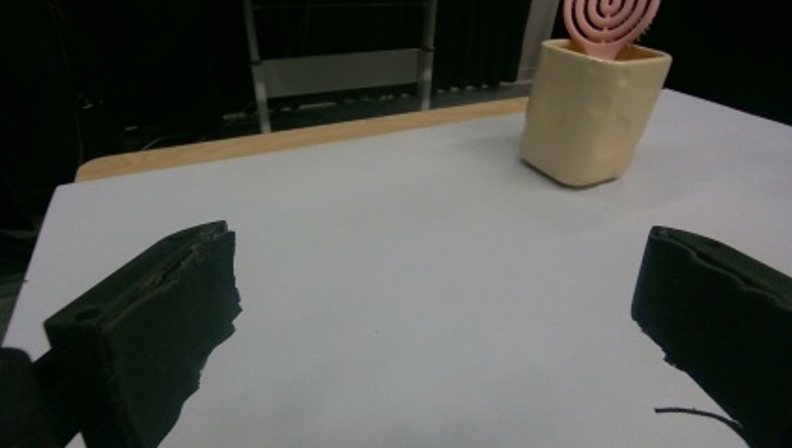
If the pink hairbrush @ column 606, row 23 had to go to where the cream square cup @ column 594, row 94 is, what would the move be in the camera's left/right, up/down and forward/back directions?
(A) 0.7 in left; 2.6 in down; 0.7 in back (B) 0.7 in left; 2.6 in up; 0.7 in back
(A) 0.7 in left; 2.6 in down; 0.7 in back
Does the cream square cup @ column 594, row 94 span more than 1.8 in in width?
(A) Yes (B) No
(A) Yes
